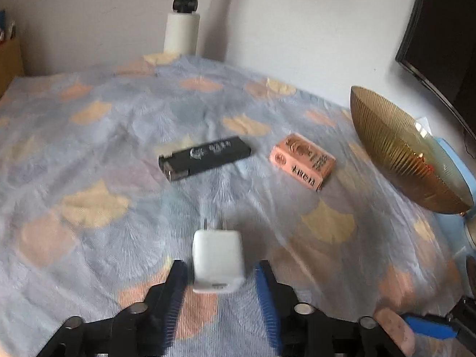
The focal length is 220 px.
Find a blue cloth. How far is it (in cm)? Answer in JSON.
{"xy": [76, 169], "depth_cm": 16.1}
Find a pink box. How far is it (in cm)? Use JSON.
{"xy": [303, 164], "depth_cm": 18.5}
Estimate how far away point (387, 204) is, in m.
0.206
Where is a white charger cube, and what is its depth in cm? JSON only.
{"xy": [217, 262], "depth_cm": 11.5}
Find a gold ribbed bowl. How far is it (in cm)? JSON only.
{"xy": [403, 155], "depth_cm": 16.9}
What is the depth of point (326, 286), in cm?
13.6
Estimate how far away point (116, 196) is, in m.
0.153
